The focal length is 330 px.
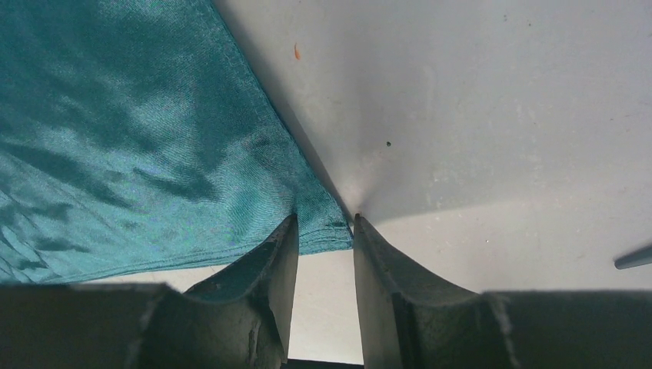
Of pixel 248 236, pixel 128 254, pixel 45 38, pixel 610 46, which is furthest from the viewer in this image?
pixel 128 254

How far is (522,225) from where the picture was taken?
0.127m

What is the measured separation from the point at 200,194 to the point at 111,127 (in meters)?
0.048

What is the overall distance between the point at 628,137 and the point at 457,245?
0.229 ft

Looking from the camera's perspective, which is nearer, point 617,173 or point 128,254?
point 617,173

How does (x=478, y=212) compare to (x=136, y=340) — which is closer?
(x=136, y=340)

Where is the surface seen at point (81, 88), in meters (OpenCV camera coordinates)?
(-0.103, -0.040, 0.137)

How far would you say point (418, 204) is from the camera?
133 mm

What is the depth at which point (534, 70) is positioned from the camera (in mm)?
91

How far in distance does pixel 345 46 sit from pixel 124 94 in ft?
0.311

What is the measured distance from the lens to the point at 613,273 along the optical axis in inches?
5.15

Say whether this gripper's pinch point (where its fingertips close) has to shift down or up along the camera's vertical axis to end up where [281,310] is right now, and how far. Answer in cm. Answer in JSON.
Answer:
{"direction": "down", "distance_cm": 1.7}

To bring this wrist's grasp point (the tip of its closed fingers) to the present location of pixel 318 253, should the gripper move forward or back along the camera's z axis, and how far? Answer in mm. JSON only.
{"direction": "forward", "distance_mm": 21}

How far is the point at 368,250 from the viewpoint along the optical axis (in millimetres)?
102

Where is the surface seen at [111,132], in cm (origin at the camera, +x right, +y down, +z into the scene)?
(-9.9, -2.4, 15.0)

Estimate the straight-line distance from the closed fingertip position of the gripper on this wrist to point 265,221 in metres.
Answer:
0.032

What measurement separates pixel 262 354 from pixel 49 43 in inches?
5.55

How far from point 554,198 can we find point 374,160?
6.5 centimetres

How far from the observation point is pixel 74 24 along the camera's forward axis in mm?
117

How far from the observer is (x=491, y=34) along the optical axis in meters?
0.088

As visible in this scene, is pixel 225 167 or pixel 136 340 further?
pixel 225 167

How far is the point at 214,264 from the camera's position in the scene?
0.206m

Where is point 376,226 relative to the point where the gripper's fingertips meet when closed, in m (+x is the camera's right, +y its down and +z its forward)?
(0.023, 0.002, -0.001)

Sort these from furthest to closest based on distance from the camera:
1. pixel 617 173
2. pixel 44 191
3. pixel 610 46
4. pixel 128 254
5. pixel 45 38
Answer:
pixel 128 254 > pixel 44 191 > pixel 45 38 > pixel 617 173 > pixel 610 46

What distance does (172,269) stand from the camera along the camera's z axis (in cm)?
22.6

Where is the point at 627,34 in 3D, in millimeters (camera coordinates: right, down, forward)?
(73, -37, 80)

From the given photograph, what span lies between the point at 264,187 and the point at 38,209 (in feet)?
0.585
